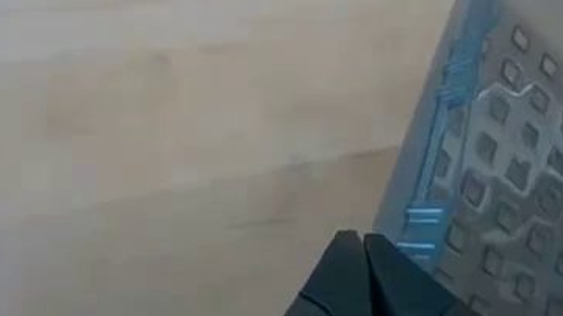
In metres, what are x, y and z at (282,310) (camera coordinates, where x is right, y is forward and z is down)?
(0.001, 0.153, 0.046)

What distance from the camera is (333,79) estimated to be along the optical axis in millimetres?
182

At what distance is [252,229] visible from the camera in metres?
0.158

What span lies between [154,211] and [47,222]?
2.8 cm

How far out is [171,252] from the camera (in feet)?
0.490

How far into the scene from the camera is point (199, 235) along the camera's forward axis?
0.153 metres

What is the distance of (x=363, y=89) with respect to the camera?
184mm

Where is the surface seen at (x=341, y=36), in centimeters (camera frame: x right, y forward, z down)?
(2.3, 18.8, -4.5)

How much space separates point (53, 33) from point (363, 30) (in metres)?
0.105

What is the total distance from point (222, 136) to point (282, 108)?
0.023 m

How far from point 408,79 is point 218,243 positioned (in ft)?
0.311

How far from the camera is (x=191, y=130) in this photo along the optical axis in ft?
0.530

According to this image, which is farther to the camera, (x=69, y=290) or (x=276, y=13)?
(x=276, y=13)

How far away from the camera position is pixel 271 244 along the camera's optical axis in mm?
158

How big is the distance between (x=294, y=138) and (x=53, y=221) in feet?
0.249

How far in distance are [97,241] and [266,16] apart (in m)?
0.094

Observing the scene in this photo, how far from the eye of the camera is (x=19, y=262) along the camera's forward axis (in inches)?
5.45

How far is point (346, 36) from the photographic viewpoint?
0.619ft

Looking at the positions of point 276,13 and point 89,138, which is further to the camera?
point 276,13

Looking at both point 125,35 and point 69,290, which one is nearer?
point 69,290

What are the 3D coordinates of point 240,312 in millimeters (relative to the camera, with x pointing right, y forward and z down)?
(-12, 150, 46)
